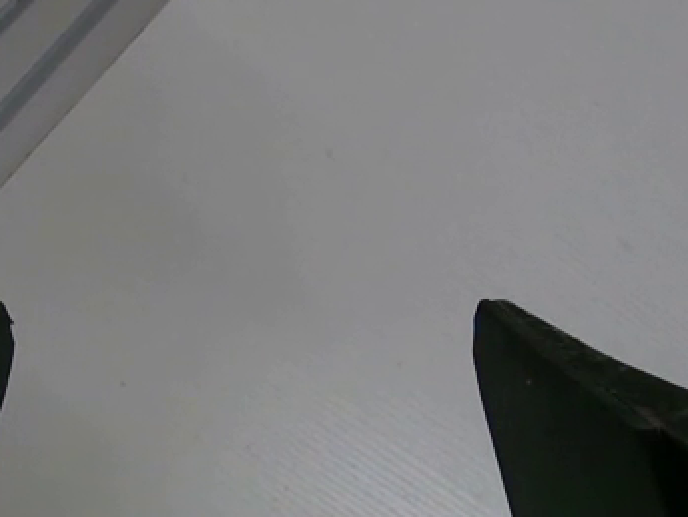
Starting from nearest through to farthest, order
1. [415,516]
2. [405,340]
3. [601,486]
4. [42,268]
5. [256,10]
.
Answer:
1. [601,486]
2. [42,268]
3. [415,516]
4. [405,340]
5. [256,10]

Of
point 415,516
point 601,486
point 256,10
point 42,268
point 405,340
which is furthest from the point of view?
point 256,10

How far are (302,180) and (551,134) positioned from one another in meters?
0.14

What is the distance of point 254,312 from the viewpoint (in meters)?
0.32

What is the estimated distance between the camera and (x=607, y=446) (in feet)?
0.32

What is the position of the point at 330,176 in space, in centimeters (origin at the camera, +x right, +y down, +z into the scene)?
(-0.7, -3.7, 35.4)

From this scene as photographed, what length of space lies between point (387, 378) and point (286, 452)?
0.177ft

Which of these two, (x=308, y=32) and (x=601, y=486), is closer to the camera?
(x=601, y=486)

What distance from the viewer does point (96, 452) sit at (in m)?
0.28

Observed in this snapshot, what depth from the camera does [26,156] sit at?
1.036ft

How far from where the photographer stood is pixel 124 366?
0.30m

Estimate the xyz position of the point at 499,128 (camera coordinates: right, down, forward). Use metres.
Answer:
(0.076, -0.064, 0.393)

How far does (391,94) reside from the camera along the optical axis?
14.89 inches

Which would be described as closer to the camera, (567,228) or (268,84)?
(268,84)

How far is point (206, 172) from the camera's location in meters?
0.33

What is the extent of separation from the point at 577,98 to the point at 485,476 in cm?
20.1

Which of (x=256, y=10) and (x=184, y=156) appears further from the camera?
(x=256, y=10)

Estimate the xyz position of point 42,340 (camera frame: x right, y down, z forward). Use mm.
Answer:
(-115, 31, 290)

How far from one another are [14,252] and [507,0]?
284 mm

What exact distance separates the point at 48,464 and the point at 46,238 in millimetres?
87

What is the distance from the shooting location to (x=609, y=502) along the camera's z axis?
0.10 metres

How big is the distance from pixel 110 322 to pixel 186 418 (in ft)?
0.16

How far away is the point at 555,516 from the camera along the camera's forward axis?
11.4cm
